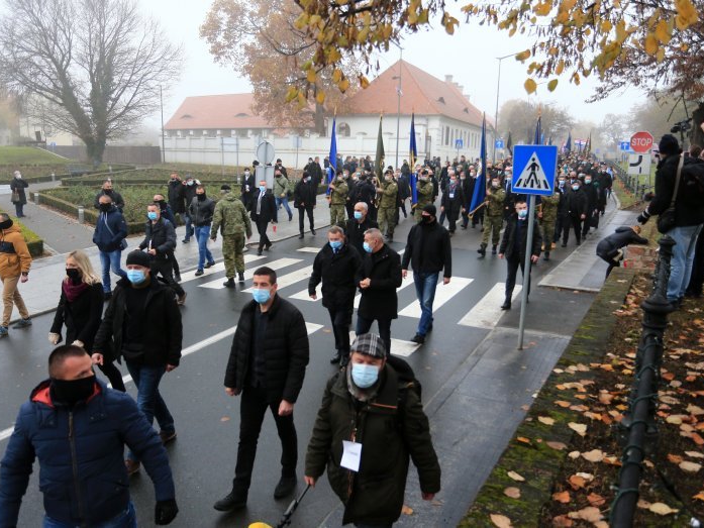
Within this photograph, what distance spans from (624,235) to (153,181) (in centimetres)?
2982

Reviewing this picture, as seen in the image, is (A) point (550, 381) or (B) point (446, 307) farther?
(B) point (446, 307)

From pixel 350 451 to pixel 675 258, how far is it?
17.3 feet

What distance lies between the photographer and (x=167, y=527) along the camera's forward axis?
430cm

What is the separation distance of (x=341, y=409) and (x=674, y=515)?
2.03m

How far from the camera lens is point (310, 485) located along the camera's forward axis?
11.3ft

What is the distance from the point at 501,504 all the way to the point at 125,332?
3408 mm

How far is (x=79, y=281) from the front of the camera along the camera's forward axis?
225 inches

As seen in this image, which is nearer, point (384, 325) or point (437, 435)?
point (437, 435)

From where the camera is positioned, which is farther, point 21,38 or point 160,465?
point 21,38

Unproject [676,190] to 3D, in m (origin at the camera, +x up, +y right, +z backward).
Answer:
(0.80, 3.50, -6.38)

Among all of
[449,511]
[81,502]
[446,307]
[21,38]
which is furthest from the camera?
[21,38]

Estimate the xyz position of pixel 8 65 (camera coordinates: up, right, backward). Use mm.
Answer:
(14939, -25775, -42504)

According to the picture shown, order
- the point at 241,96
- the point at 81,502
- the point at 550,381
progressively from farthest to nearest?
the point at 241,96 → the point at 550,381 → the point at 81,502

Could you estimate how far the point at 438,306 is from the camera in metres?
10.5

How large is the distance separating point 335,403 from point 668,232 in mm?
5252

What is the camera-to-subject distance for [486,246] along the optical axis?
15443 mm

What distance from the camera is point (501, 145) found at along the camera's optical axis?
4283cm

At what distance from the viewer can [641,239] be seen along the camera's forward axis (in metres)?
7.31

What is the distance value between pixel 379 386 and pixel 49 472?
181cm

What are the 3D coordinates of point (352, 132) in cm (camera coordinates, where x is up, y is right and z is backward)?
(1391, -2, -6129)

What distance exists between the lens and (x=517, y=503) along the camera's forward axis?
3.59m

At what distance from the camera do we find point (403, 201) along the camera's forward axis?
2256 cm
